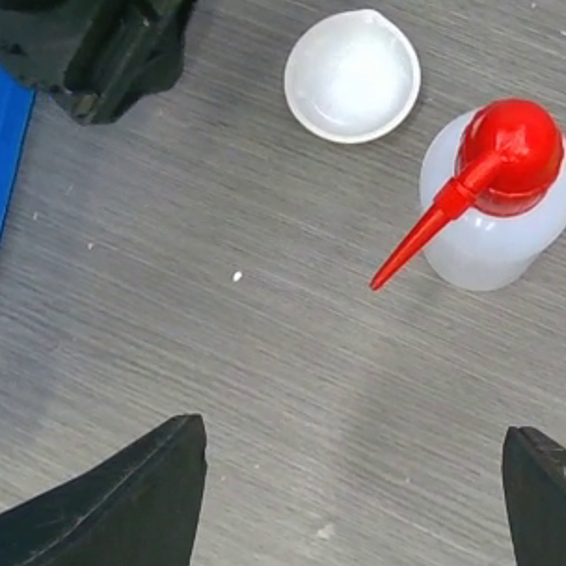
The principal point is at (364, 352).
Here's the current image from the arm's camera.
Estimate the camera-relative 3D coordinates of the red-capped squeeze bottle. Units: cm. Axes: x right, y down, z forward.
(4.2, -5.4, 22.4)
